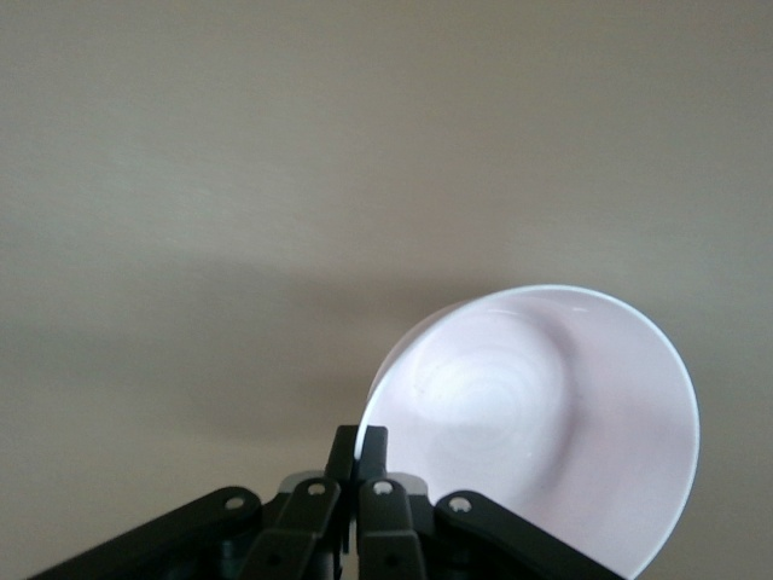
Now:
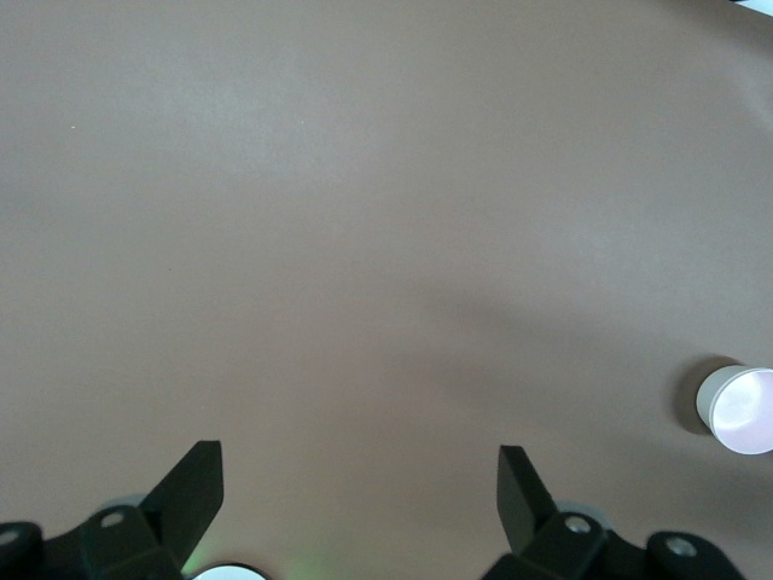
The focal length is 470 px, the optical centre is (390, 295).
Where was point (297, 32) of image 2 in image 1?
[126, 74]
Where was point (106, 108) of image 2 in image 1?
out of view
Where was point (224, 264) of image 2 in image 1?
[65, 523]
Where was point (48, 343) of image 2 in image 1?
out of view
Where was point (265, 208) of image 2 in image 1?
[126, 405]
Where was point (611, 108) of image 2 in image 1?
[702, 115]
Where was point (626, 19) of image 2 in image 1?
out of view
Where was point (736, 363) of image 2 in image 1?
out of view
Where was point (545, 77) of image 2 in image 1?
[585, 84]
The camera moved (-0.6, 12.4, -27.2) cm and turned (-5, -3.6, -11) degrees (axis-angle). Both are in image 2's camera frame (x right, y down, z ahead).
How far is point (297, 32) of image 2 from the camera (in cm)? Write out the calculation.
Match in image 1: (126, 74)
Lens distortion: small
With the camera's turn undone = (126, 74) rotated by (5, 3.6, 11) degrees = (203, -16)
Shift in x = 203 − 297 = -94 px
Pixels from centre = 203 − 390 = -187 px
Depth = (focal length × move right − pixels from centre × move ahead) / shift = (470 × (-0.6) − (-187) × (-27.2)) / (-94) = (-282 − 5086.4) / (-94) = -5368.4 / (-94) = 57.1 cm
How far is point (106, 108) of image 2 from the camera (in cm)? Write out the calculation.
Match in image 1: out of view, so can't triangulate
Depth ≈ 57.4 cm
